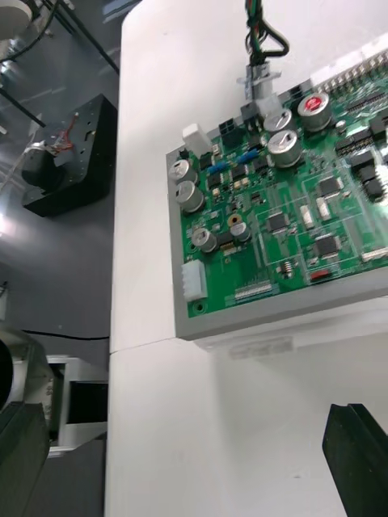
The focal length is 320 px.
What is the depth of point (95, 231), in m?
1.771
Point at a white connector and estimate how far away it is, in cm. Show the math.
Position in the image: (194, 277)
Edge pixels: (192, 261), (196, 299)
Apparent size = √((196 − 192)² + (299 − 261)²) = 38 px
Physical size ≈ 2.5 cm
Depth = focal length × physical size / apparent size = 320 × 2.5 / 38 = 21.1 cm
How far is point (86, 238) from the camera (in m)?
1.790
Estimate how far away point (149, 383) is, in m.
0.373
